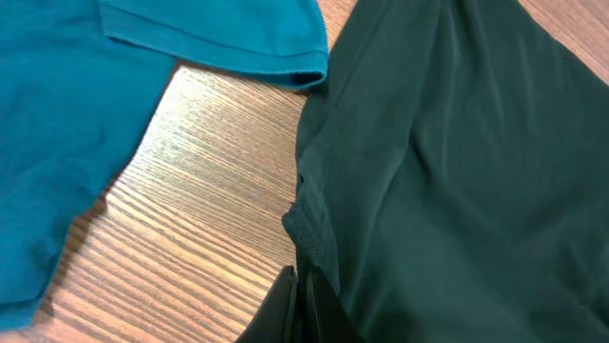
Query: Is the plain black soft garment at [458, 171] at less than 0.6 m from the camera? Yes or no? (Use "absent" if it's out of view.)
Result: Yes
